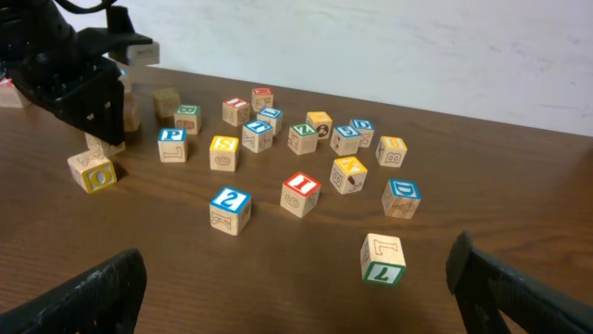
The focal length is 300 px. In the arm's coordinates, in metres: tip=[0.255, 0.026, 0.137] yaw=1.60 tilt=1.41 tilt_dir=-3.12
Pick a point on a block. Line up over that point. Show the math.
Block: at (232, 202)
Spot straight below the gripper: below the image
Error right in the image ≈ -0.049 m
Error up in the image ≈ 0.153 m
Image right, in the arm's axes = (cos(yaw), sin(yaw)) = (cos(1.60), sin(1.60)) = (-0.029, 1.000)
Image up, in the arm's axes = (-sin(yaw), cos(yaw)) = (-1.000, -0.029)
Move = error right * image right + error up * image up = -0.049 * (-0.029, 1.000) + 0.153 * (-1.000, -0.029) = (-0.152, -0.053) m
Goal = tip + move = (0.255, 0.026) + (-0.152, -0.053) = (0.103, -0.027) m
Distance to move = sqrt((-0.152)^2 + (-0.053)^2) = 0.161 m
Lined up before moving (within 0.02 m)? 0.161 >= 0.02, so no
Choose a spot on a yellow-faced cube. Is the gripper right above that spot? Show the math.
Yellow-faced cube: at (91, 166)
Spot straight below the gripper: below the image
Error right in the image ≈ -0.193 m
Error up in the image ≈ 0.183 m
Image right, in the arm's axes = (cos(yaw), sin(yaw)) = (cos(1.60), sin(1.60)) = (-0.029, 1.000)
Image up, in the arm's axes = (-sin(yaw), cos(yaw)) = (-1.000, -0.029)
Move = error right * image right + error up * image up = -0.193 * (-0.029, 1.000) + 0.183 * (-1.000, -0.029) = (-0.177, -0.198) m
Goal = tip + move = (0.255, 0.026) + (-0.177, -0.198) = (0.078, -0.172) m
Distance to move = sqrt((-0.177)^2 + (-0.198)^2) = 0.266 m
Lined up (within 0.02 m)? 0.266 >= 0.02, so no
